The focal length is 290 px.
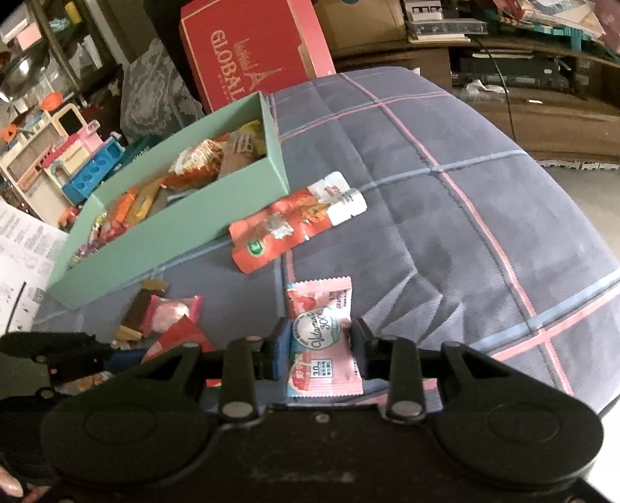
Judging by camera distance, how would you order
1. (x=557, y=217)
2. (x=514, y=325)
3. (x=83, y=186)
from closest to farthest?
(x=514, y=325), (x=557, y=217), (x=83, y=186)

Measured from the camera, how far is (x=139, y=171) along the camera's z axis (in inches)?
16.83

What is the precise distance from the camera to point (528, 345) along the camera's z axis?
13.3 cm

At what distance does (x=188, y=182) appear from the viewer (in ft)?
1.090

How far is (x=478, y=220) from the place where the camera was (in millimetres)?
199

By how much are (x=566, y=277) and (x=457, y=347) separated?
14.7 centimetres

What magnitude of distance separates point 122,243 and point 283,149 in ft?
0.747

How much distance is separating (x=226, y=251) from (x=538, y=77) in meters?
0.949

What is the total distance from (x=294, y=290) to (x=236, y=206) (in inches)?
5.61

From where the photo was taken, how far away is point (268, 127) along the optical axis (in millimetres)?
305

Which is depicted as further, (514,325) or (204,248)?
(204,248)

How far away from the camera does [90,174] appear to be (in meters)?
0.768

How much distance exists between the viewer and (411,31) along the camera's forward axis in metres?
0.522

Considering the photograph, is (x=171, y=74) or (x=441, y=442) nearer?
(x=441, y=442)

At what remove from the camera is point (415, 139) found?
0.286m

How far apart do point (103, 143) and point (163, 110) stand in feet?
0.953

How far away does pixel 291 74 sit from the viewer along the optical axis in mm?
565

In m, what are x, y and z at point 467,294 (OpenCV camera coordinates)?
(0.094, 0.026, 0.167)

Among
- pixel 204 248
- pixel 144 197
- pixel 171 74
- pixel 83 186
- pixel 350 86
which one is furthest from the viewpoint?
pixel 171 74

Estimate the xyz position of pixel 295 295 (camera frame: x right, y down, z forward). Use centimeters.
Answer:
(-1.4, 2.2, 15.3)

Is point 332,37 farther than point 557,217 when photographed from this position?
Yes

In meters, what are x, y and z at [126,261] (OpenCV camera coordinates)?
(-0.222, 0.009, 0.273)
